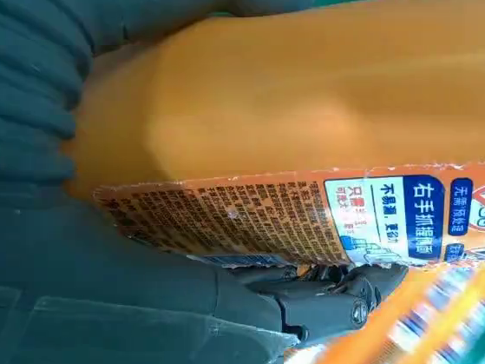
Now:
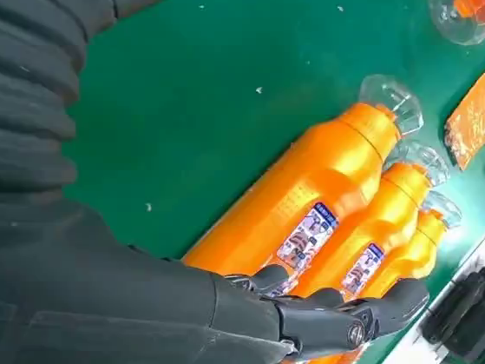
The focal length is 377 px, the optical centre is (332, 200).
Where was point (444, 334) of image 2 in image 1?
out of view
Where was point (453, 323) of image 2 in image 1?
out of view
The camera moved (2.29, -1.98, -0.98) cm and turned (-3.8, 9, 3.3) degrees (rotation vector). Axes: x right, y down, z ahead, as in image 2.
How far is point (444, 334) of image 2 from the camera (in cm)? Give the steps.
Same point in image 1: out of view, so can't triangulate
Estimated depth: about 78.1 cm
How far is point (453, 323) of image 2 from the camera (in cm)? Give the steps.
Same point in image 1: out of view, so can't triangulate
Estimated depth: about 77.9 cm
